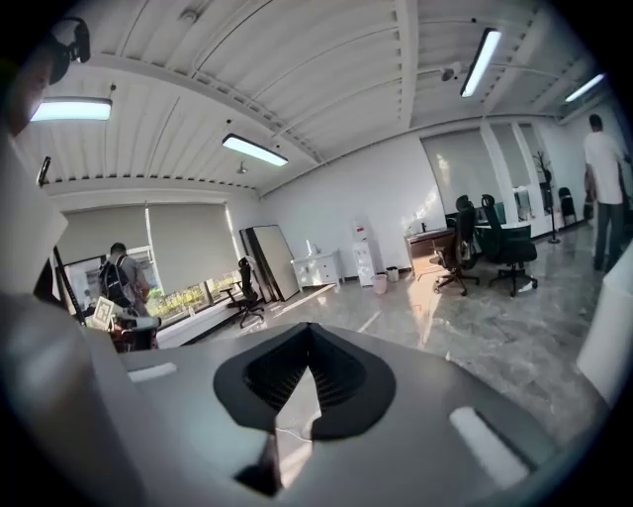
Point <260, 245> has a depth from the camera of 332.3 centimeters.
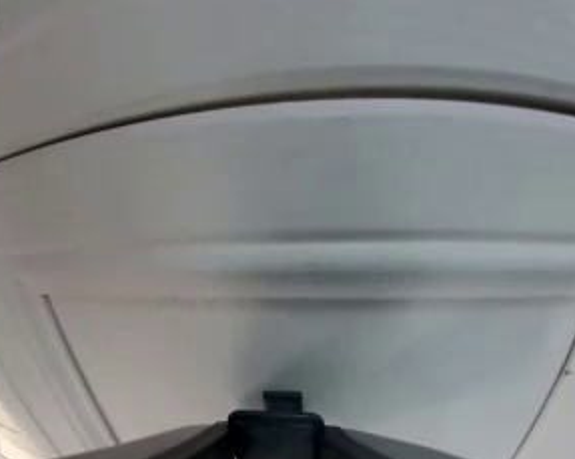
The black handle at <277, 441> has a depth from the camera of 8.9 centimeters.
